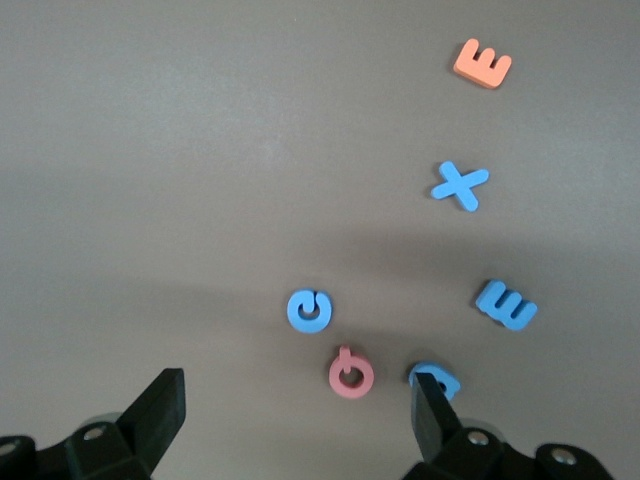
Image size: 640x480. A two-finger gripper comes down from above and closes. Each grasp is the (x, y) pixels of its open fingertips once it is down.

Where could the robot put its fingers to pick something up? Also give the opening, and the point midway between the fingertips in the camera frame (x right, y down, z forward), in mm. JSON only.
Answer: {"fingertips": [[417, 156], [500, 208]], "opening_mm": 68, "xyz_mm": [93, -42, 264]}

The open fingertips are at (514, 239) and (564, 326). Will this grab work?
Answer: No

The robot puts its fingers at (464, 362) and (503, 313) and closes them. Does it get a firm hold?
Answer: No

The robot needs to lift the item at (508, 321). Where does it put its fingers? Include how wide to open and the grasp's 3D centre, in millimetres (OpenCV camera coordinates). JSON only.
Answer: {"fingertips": [[483, 328], [524, 278]], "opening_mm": 46, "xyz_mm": [129, 43, 275]}

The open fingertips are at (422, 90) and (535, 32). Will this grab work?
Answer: Yes

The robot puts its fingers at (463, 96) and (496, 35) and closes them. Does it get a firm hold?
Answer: Yes

